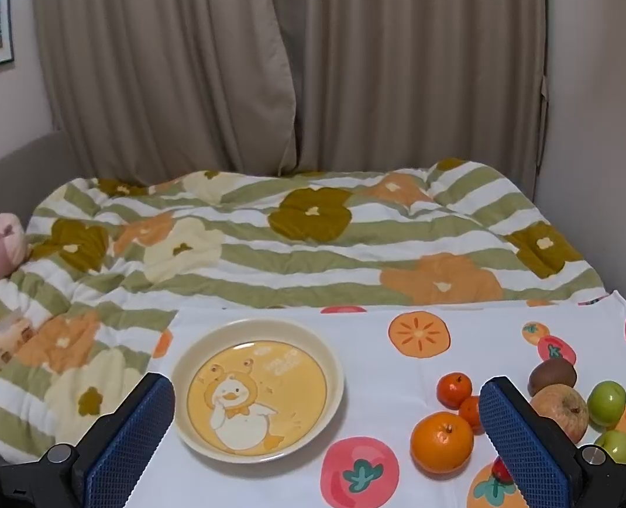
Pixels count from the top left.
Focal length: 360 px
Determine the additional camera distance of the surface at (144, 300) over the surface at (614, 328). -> 466 mm
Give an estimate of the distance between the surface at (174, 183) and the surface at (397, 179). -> 905 mm
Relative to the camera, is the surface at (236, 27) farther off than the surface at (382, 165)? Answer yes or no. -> no
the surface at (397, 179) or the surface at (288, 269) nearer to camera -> the surface at (288, 269)
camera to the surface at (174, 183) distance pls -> 1432 mm
